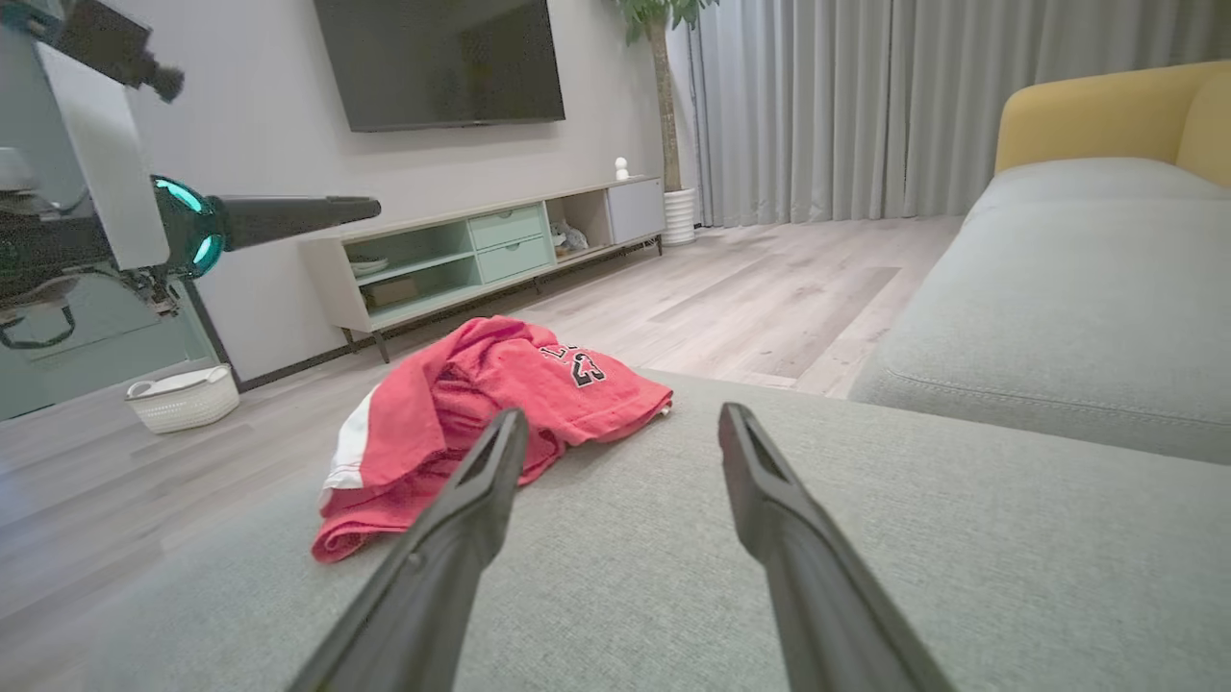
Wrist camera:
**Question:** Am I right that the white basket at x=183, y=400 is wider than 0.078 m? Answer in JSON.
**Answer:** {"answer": true}

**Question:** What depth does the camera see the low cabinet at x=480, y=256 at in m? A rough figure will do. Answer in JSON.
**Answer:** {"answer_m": 2.1}

